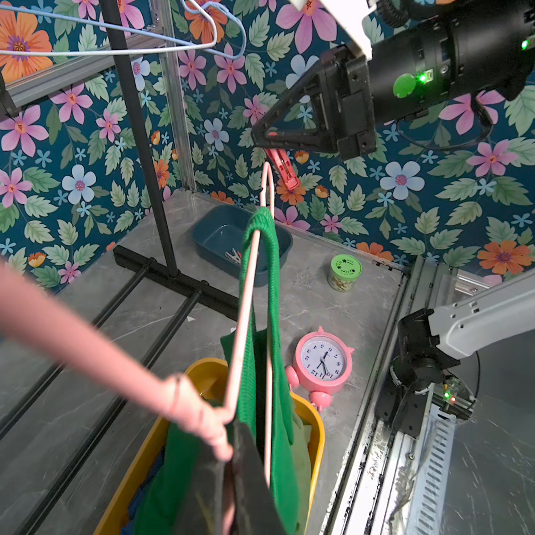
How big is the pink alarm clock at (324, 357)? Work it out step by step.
Physical size ≈ 11.7 cm
Edge pixels: (304, 387), (338, 338)
Size in pixels = √((338 − 304)² + (387 − 338)²) = 60 px
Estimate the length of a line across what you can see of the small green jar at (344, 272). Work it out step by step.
Physical size ≈ 8.2 cm
Edge pixels: (341, 291), (348, 255)
Size in pixels = √((348 − 341)² + (291 − 255)²) = 37 px
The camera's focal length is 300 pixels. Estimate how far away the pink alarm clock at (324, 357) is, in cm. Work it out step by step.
Distance from the camera = focal length × physical size ÷ size in pixels = 300 × 11.7 ÷ 60 = 58.5 cm
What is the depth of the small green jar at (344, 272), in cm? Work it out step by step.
Distance from the camera = focal length × physical size ÷ size in pixels = 300 × 8.2 ÷ 37 = 66.5 cm
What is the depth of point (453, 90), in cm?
22.4
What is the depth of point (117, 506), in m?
0.427
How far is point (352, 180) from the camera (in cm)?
73.8
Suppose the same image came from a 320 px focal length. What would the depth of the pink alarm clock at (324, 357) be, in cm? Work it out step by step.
Distance from the camera = focal length × physical size ÷ size in pixels = 320 × 11.7 ÷ 60 = 62.4 cm
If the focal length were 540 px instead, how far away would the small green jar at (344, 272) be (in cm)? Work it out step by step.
Distance from the camera = focal length × physical size ÷ size in pixels = 540 × 8.2 ÷ 37 = 119.7 cm
